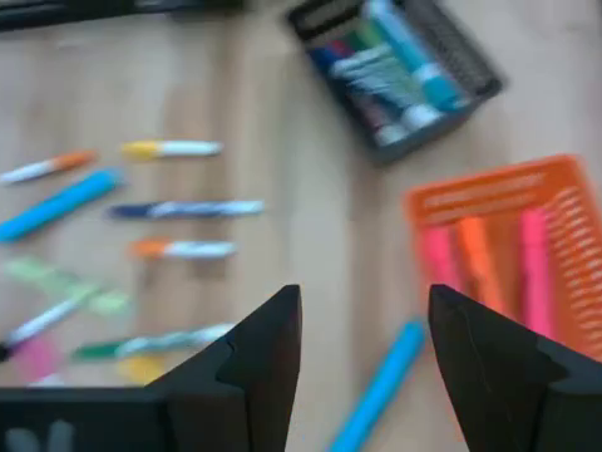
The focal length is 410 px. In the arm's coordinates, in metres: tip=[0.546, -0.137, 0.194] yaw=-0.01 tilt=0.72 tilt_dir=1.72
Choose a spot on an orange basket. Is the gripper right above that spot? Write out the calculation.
Orange basket: at (598, 327)
Spot straight below the gripper: (376, 345)
Gap right in the image ≈ 0.138 m
Gap up in the image ≈ 0.008 m
Image right, in the arm's axes = (cos(yaw), sin(yaw)) = (cos(-0.01), sin(-0.01)) = (1.000, -0.010)
Image up, in the arm's axes = (-sin(yaw), cos(yaw)) = (0.010, 1.000)
Move = gap right × image right + gap up × image up = 0.138 × (1.000, -0.010) + 0.008 × (0.010, 1.000) = (0.138, 0.007) m
Goal = tip + move = (0.546, -0.137) + (0.138, 0.007) = (0.684, -0.130) m
Distance to move = √(0.138² + 0.007²) = 0.138 m
Lined up (within 0.02 m)? 0.138 ≥ 0.02, so no
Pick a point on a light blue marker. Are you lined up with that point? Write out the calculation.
Light blue marker: at (406, 345)
Spot straight below the gripper: (376, 345)
Gap right in the image ≈ 0.020 m
Gap up in the image ≈ -0.002 m
Image right, in the arm's axes = (cos(yaw), sin(yaw)) = (cos(-0.01), sin(-0.01)) = (1.000, -0.010)
Image up, in the arm's axes = (-sin(yaw), cos(yaw)) = (0.010, 1.000)
Move = gap right × image right + gap up × image up = 0.020 × (1.000, -0.010) + (-0.002) × (0.010, 1.000) = (0.020, -0.002) m
Goal = tip + move = (0.546, -0.137) + (0.020, -0.002) = (0.566, -0.139) m
Distance to move = √(0.020² + (-0.002)²) = 0.02010 m
Lined up (within 0.02 m)? 0.02010 ≥ 0.02, so no
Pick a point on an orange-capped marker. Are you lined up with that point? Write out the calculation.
Orange-capped marker: at (69, 161)
Spot straight below the gripper: (376, 345)
Gap right in the image ≈ -0.276 m
Gap up in the image ≈ 0.161 m
Image right, in the arm's axes = (cos(yaw), sin(yaw)) = (cos(-0.01), sin(-0.01)) = (1.000, -0.010)
Image up, in the arm's axes = (-sin(yaw), cos(yaw)) = (0.010, 1.000)
Move = gap right × image right + gap up × image up = -0.276 × (1.000, -0.010) + 0.161 × (0.010, 1.000) = (-0.274, 0.164) m
Goal = tip + move = (0.546, -0.137) + (-0.274, 0.164) = (0.272, 0.027) m
Distance to move = √((-0.274)² + 0.164²) = 0.319 m
Lined up (within 0.02 m)? 0.319 ≥ 0.02, so no
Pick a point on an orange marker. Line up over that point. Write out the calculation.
Orange marker: at (482, 271)
Spot straight below the gripper: (376, 345)
Gap right in the image ≈ 0.074 m
Gap up in the image ≈ 0.047 m
Image right, in the arm's axes = (cos(yaw), sin(yaw)) = (cos(-0.01), sin(-0.01)) = (1.000, -0.010)
Image up, in the arm's axes = (-sin(yaw), cos(yaw)) = (0.010, 1.000)
Move = gap right × image right + gap up × image up = 0.074 × (1.000, -0.010) + 0.047 × (0.010, 1.000) = (0.074, 0.046) m
Goal = tip + move = (0.546, -0.137) + (0.074, 0.046) = (0.620, -0.091) m
Distance to move = √(0.074² + 0.046²) = 0.087 m
Lined up already (within 0.02 m)? 0.087 ≥ 0.02, so no
